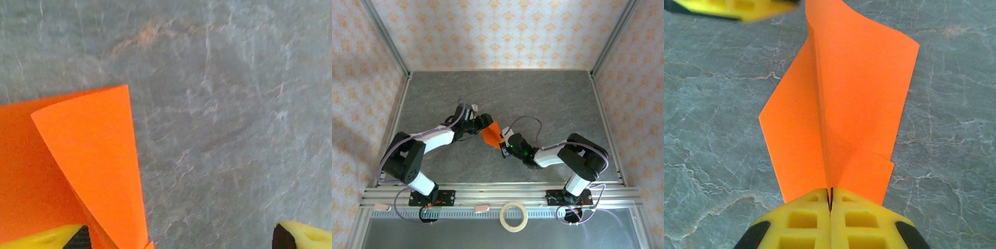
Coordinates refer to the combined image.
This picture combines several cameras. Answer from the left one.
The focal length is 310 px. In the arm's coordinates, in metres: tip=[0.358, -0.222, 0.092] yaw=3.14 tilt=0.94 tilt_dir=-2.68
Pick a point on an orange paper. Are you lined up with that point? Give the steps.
Orange paper: pixel (37, 170)
Where the gripper would land if lowered vertically: (52, 191)
Offset right in the picture ≈ -0.006 m
Offset up in the picture ≈ 0.011 m
Picture right, in the arm's axes = (cos(yaw), sin(yaw)) = (cos(3.14), sin(3.14)) = (-1.000, 0.002)
Picture up, in the arm's axes = (-sin(yaw), cos(yaw)) = (-0.002, -1.000)
Move = offset right * picture right + offset up * picture up = -0.006 * (-1.000, 0.002) + 0.011 * (-0.002, -1.000) = (0.006, -0.011) m
New position = tip + move = (0.358, -0.222) + (0.006, -0.011) = (0.364, -0.233) m
Distance to move = sqrt(0.006^2 + (-0.011)^2) = 0.013 m
Lined up (within 0.02 m)? 0.013 < 0.02, so yes
